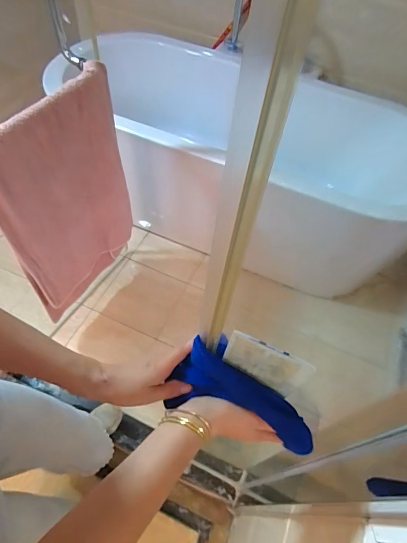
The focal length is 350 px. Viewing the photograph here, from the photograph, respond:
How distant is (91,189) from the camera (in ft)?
3.563

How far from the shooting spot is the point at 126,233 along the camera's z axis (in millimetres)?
1391

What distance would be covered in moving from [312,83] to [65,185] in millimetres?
1220

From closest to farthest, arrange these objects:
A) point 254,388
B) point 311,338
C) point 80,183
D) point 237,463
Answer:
point 254,388
point 80,183
point 237,463
point 311,338

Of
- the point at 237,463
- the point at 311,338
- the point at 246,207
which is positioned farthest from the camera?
the point at 311,338

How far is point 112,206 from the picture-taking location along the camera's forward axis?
124.0cm

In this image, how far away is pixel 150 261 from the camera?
5.536 ft

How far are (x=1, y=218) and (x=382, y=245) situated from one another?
1.264m

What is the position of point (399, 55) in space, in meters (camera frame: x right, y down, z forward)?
(0.911, -1.003, 1.622)

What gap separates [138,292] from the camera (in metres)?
1.578

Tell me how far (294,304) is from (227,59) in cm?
125.8

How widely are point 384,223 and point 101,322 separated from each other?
3.802 ft

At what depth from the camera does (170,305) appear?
1531mm

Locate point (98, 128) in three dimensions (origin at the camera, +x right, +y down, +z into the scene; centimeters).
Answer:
(-29.5, -40.1, 98.4)

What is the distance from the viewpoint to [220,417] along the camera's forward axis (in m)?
0.374

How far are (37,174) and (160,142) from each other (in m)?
0.518

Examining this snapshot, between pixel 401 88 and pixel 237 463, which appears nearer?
pixel 237 463

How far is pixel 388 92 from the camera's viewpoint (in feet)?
5.889

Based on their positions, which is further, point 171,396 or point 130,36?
point 130,36

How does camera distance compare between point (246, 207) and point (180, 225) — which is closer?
point (246, 207)

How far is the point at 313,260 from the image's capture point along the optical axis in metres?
1.493

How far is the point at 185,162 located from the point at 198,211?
0.298 m

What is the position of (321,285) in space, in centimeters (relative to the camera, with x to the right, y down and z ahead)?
(52.6, 6.1, 156.3)
